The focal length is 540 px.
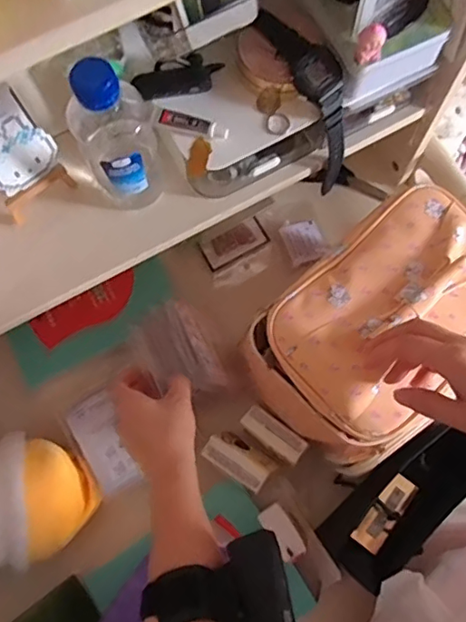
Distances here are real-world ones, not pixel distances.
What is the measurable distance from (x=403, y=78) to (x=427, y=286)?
18.3 centimetres

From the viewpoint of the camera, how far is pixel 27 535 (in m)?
0.492

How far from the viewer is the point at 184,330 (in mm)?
519

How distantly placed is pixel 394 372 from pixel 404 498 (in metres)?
0.149

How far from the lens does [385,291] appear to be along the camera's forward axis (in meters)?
0.460

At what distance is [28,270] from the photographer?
48.9cm

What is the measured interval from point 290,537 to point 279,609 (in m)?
0.157

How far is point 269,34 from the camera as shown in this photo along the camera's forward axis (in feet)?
1.515

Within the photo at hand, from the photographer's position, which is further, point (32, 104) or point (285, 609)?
point (32, 104)

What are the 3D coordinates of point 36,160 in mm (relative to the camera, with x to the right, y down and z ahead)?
(-165, -126, 474)

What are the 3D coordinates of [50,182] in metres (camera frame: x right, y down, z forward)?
(-0.160, -0.112, 0.493)

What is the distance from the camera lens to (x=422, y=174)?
0.639m

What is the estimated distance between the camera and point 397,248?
47.3 cm

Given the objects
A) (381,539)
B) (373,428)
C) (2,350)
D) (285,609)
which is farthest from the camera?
(2,350)

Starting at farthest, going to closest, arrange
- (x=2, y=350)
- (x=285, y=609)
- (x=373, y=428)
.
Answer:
(x=2, y=350) → (x=373, y=428) → (x=285, y=609)

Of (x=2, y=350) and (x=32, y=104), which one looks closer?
(x=32, y=104)

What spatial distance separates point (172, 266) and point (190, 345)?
0.154m

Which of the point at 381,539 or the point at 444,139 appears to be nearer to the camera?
the point at 381,539

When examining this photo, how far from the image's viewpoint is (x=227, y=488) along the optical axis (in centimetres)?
57.1

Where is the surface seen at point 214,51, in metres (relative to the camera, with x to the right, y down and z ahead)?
(-0.015, -0.217, 0.470)

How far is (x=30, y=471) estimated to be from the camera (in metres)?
0.513

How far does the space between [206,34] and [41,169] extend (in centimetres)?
17.8

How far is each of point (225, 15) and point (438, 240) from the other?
0.251m
